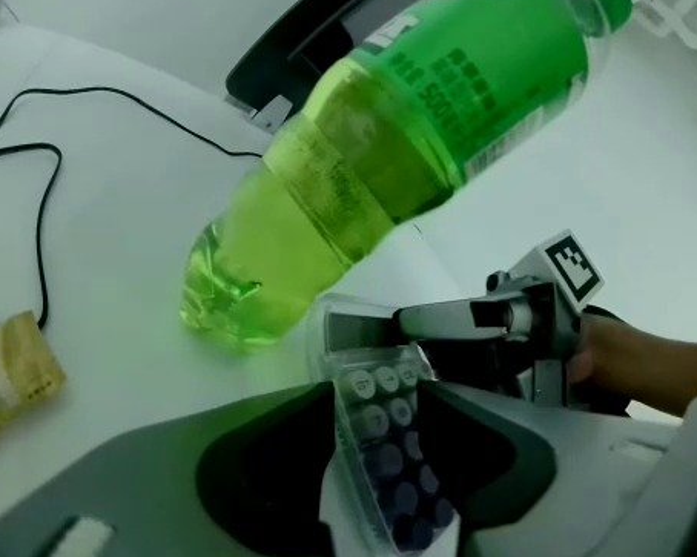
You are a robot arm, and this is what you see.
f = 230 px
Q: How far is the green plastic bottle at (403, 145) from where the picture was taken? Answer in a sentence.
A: The estimated depth of the green plastic bottle at (403, 145) from the camera is 5.4 cm.
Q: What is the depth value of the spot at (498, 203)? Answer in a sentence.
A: In camera coordinates, the spot at (498, 203) has a depth of 88.1 cm.
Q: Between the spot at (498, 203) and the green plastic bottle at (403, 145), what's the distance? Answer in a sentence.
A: The vector from the spot at (498, 203) to the green plastic bottle at (403, 145) has a length of 109.8 cm.
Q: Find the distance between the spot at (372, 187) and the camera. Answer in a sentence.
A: The camera sees the spot at (372, 187) at a depth of 6.4 cm.
